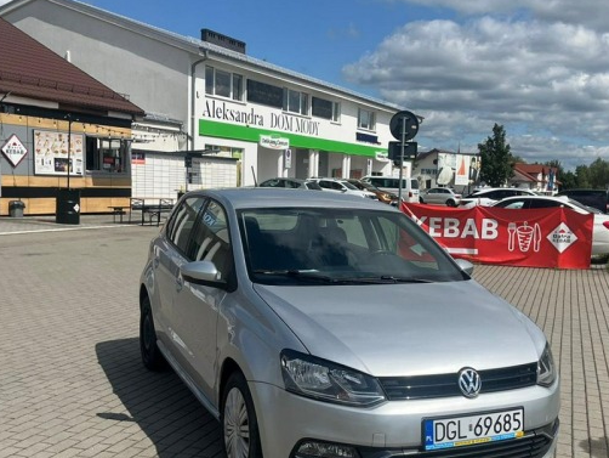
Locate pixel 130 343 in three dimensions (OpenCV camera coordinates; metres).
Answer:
(-1.79, 1.18, 7.81)

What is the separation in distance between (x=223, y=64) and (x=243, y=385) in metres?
33.9

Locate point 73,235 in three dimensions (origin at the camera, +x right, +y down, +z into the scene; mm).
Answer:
(-5860, 182, 19635)

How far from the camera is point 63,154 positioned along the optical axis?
23.9 m

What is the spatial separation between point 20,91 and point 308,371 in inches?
845

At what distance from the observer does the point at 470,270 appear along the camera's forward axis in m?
5.31

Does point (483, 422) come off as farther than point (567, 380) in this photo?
No

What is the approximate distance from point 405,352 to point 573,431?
7.52 feet

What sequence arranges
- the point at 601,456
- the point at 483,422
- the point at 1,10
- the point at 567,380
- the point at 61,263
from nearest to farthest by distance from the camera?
the point at 483,422 → the point at 601,456 → the point at 567,380 → the point at 61,263 → the point at 1,10

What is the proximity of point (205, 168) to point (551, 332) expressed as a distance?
79.6 ft

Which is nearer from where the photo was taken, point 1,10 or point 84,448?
point 84,448

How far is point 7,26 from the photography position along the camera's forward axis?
29235mm

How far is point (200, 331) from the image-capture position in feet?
15.8

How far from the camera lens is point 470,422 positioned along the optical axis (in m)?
3.49

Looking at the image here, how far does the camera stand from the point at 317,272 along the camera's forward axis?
4.67 m

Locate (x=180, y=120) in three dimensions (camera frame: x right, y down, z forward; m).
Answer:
(-5.53, -4.81, 34.49)

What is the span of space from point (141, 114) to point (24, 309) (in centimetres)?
1944

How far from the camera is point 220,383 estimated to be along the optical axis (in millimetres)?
4317

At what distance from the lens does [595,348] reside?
312 inches

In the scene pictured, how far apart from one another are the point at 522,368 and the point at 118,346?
4940 mm

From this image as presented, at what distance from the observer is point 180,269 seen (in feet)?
16.9

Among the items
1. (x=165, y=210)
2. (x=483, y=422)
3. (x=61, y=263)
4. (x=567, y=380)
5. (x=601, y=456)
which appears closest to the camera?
(x=483, y=422)

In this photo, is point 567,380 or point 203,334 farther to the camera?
point 567,380
